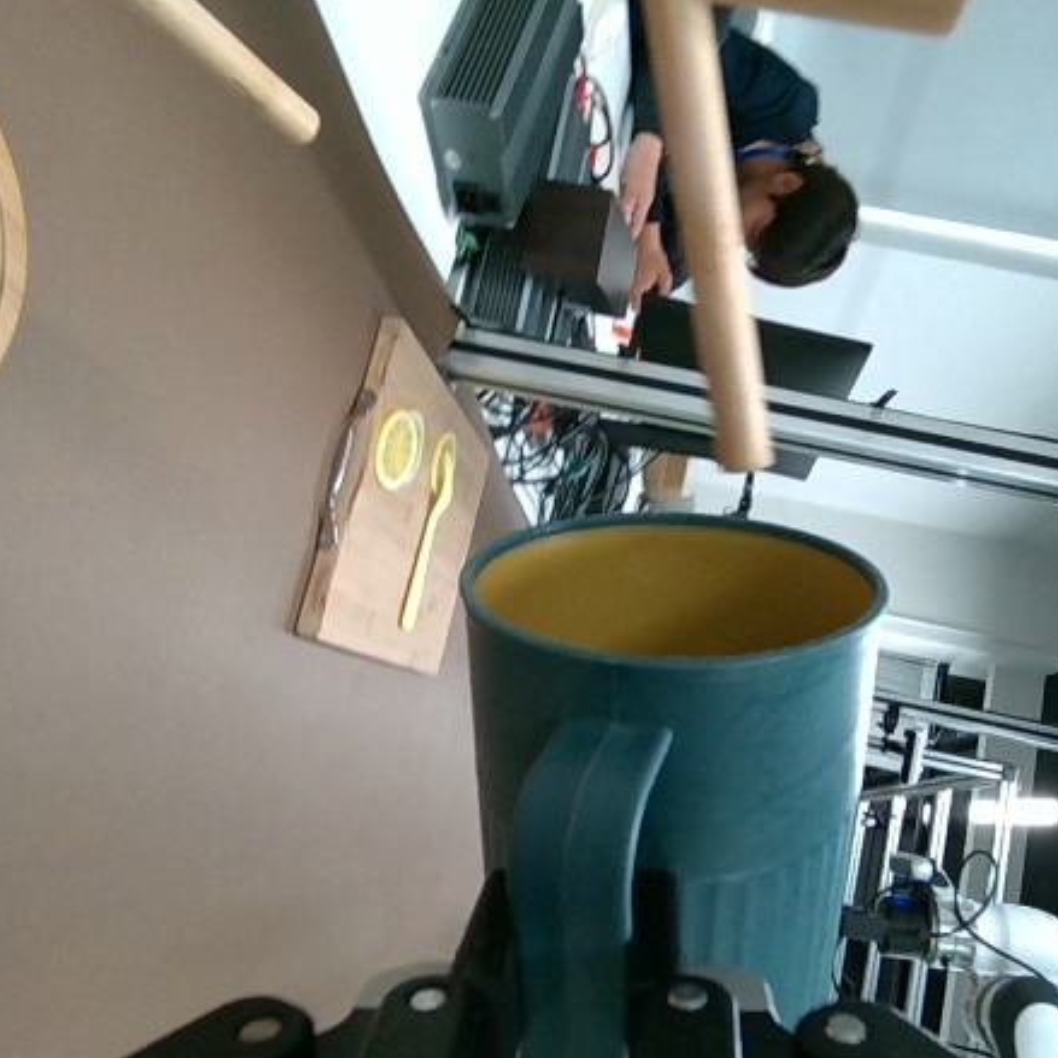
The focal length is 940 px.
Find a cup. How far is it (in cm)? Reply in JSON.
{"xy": [673, 666], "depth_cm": 13.2}
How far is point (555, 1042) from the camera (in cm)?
13.0
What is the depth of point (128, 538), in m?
0.435
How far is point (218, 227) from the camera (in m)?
0.455
